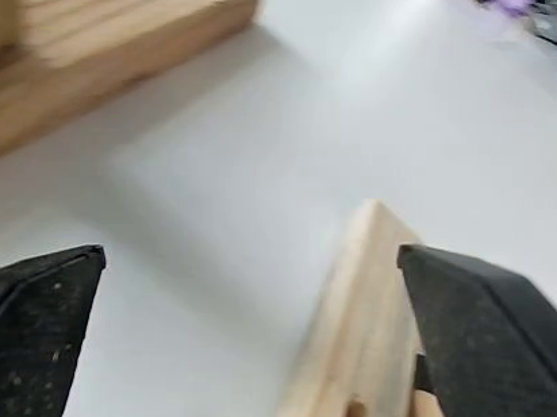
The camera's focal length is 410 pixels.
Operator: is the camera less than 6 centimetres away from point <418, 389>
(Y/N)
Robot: N
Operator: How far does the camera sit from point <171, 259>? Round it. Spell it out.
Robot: Fourteen centimetres
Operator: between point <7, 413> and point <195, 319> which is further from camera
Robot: Point <195, 319>
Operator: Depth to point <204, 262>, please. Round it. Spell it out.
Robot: Fourteen centimetres
